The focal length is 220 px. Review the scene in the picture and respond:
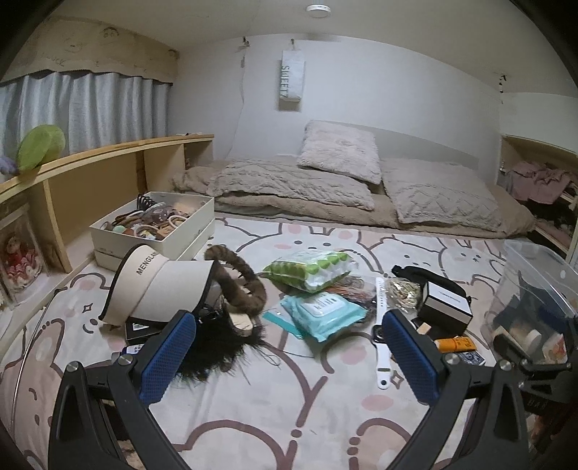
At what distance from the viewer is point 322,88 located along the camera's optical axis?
0.963 metres

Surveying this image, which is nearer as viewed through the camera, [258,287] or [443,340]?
[443,340]

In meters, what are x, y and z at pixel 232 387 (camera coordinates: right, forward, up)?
(-0.077, 0.262, -0.196)

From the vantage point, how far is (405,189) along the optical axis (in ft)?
2.805

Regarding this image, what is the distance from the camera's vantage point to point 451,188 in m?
0.809

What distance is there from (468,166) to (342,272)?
1358 millimetres

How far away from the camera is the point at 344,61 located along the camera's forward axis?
86.4 cm

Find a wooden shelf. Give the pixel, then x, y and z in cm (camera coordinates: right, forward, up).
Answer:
(108, 163), at (-74.8, 65.8, 35.6)

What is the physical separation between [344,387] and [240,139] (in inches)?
49.32

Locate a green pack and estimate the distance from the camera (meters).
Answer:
(311,269), 0.396 meters

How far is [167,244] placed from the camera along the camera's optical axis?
410 millimetres

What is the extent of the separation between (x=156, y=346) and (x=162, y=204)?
65.3cm

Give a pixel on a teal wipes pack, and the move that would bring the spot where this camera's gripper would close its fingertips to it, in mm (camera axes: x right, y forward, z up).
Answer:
(322, 311), offset (59, 224, -70)

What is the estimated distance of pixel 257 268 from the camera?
544 millimetres

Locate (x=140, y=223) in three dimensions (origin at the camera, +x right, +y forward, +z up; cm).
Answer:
(-37.6, 48.1, 6.2)

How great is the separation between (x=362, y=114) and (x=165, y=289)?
1.220m

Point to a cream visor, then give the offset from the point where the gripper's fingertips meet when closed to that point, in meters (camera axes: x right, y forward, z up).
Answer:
(152, 286), offset (-0.209, 0.166, -0.024)

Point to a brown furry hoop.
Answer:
(235, 288)

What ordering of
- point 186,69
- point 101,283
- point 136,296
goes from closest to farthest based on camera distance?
point 136,296 → point 101,283 → point 186,69

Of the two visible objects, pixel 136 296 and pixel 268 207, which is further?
pixel 268 207

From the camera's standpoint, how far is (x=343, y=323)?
329mm

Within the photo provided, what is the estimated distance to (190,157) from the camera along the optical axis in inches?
46.25
